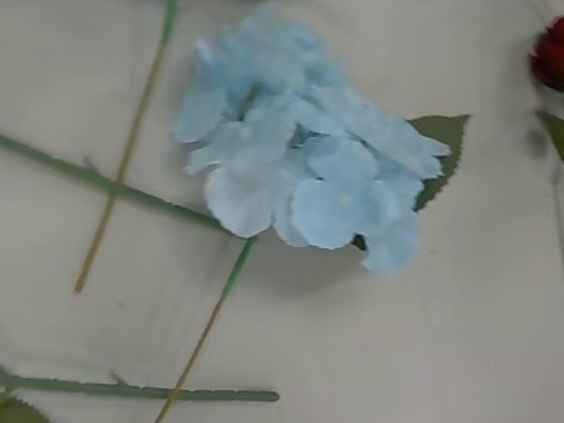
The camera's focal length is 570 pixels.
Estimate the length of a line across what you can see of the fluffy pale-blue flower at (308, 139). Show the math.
True size ≈ 13.4 cm
Endpoints: (183, 95), (422, 180)
Size in pixels = sqrt((422 - 183)^2 + (180 - 95)^2) = 254 px
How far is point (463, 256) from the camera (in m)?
0.44
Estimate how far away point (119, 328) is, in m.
0.31
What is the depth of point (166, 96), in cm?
32.8
